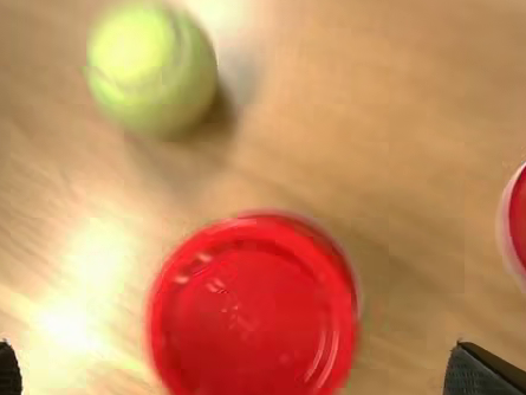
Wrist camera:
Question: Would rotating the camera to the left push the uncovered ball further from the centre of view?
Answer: No.

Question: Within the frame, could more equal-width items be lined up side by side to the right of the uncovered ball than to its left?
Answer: Yes.

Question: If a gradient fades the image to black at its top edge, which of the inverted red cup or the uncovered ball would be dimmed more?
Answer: The uncovered ball.

